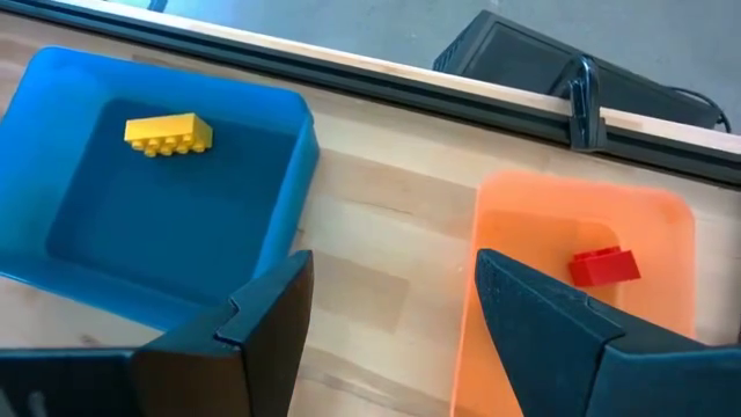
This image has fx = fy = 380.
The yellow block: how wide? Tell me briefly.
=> Close to 3.6 centimeters.
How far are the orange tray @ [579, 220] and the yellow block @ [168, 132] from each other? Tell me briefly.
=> Close to 34.3 centimeters.
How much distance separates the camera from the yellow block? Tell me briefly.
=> Around 32.1 centimeters.
